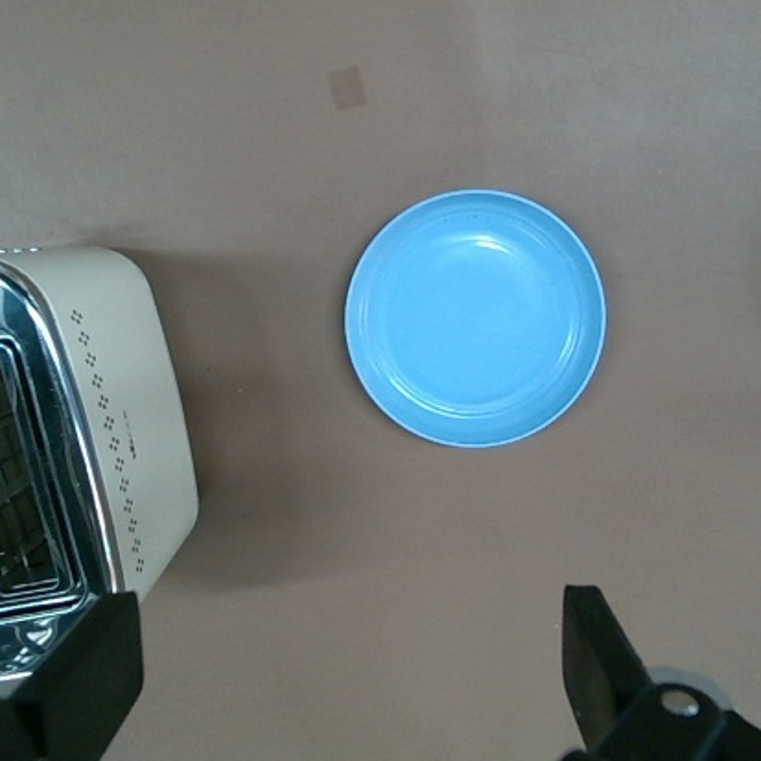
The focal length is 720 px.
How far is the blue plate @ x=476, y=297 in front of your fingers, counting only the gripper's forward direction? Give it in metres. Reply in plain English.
Ignoring sideways offset, the blue plate @ x=476, y=297 is ahead of the fingertips along the gripper's pointing direction by 0.400 m.
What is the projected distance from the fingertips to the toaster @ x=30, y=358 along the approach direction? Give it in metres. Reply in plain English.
Measured along the approach axis, the fingertips are short of the toaster @ x=30, y=358 by 0.226 m.
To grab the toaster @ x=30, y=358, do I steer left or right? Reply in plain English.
From the hand's current position, the toaster @ x=30, y=358 is to the left.
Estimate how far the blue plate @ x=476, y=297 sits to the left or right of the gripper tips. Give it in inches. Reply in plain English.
With respect to the gripper tips, the lateral displacement of the blue plate @ x=476, y=297 is 2.6 in right.
